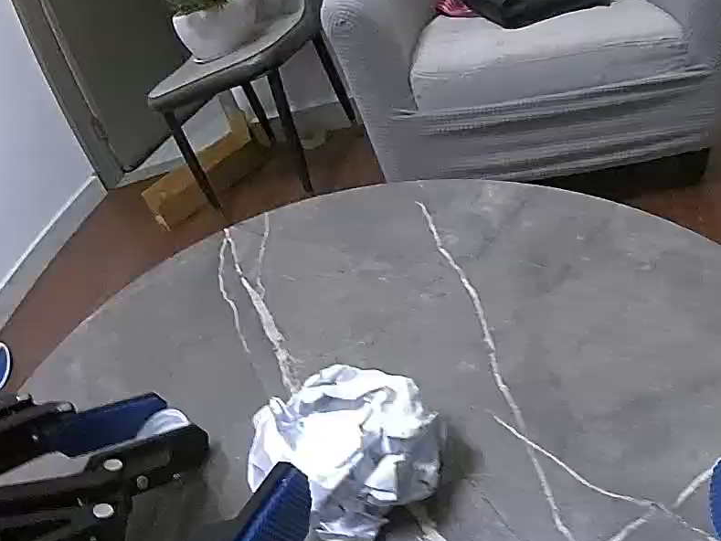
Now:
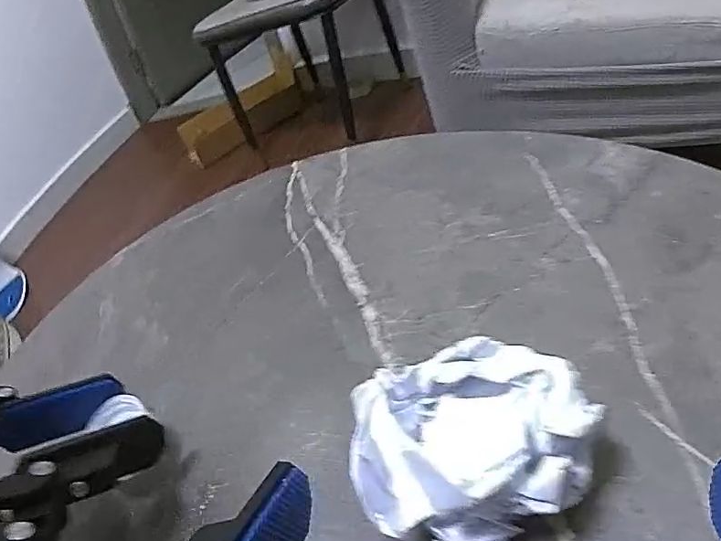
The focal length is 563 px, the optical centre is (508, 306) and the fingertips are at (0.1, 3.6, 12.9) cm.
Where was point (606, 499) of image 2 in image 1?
[462, 493]
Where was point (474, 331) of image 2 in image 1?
[353, 361]
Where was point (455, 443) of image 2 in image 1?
[315, 450]
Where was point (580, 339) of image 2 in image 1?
[447, 361]
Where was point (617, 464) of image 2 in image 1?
[472, 464]
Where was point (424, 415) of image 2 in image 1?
[299, 431]
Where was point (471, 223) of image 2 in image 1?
[366, 269]
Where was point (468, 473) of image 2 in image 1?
[323, 472]
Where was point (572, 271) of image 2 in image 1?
[445, 303]
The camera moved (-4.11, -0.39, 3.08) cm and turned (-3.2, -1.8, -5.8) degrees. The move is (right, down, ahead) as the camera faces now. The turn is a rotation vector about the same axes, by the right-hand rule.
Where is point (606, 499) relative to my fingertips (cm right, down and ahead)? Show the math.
Match in image 1: (462, 493)
Lens distortion: small
Corrected for the turn = (462, 493) rotated by (3.2, 1.8, 5.8) degrees = (464, 454)
Parallax in x = 464 - 606 = -142 px
Pixels from centre = 464 - 508 = -44 px
Depth = (focal length * move right - pixels from centre * move ahead) / parallax = (563 * (-4.11) - (-44) * 3.08) / (-142) = (-2313.93 - (-135.52)) / (-142) = -2178.41 / (-142) = 15.3 cm
Right of the camera ≈ 2.8 cm
Down from the camera ≈ 5.5 cm
Offset = (right, down, depth) - fingertips = (2.8, 5.5, 15.3) - (0.1, 3.6, 12.9) = (2.7, 1.9, 2.4) cm
If I closed now, would that point be between the fingertips? no
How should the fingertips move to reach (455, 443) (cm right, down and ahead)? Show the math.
Match in image 1: (315, 450)
Lens distortion: too large to triangulate
Depth by eye ≈ 12.0 cm
Right of the camera = (x - centre x) * depth / focal length = (455 - 508) * 12.0 / 563 = -1.1 cm
Down from the camera = (y - centre y) * depth / focal length = (443 - 306) * 12.0 / 563 = 2.9 cm
Offset = (right, down, depth) - fingertips = (-1.1, 2.9, 12.0) - (0.1, 3.6, 12.9) = (-1.2, -0.7, -0.9) cm
If I closed now, would that point be between the fingertips? yes
